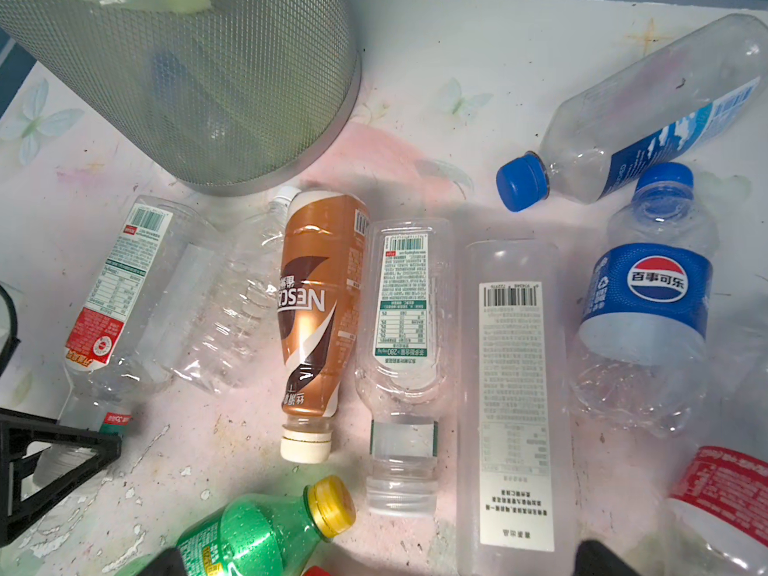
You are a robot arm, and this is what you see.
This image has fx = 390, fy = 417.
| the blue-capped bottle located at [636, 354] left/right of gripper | Right |
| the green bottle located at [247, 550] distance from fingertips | 145 mm |
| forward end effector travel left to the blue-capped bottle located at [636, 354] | 113 mm |
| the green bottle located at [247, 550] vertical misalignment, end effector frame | Down 101 mm |
